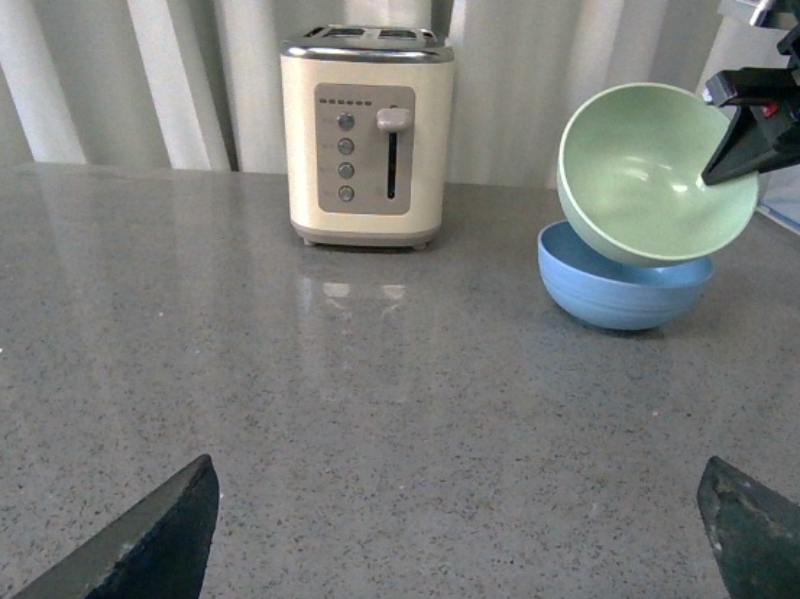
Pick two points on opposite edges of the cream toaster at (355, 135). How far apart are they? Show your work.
Actual size ~ 14.4 cm
Opposite edges: (285, 134), (448, 138)
Size in pixels = sqrt((448 - 285)**2 + (138 - 134)**2) = 163 px
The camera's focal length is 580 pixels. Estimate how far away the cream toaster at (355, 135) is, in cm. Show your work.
Depth = focal length * actual size / size in pixels = 580 * 14.4 / 163 = 51.2 cm
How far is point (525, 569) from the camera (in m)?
0.267
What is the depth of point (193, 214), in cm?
64.5
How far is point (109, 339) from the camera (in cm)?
42.0
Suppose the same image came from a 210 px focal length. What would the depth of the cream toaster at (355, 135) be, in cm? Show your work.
Depth = focal length * actual size / size in pixels = 210 * 14.4 / 163 = 18.6 cm
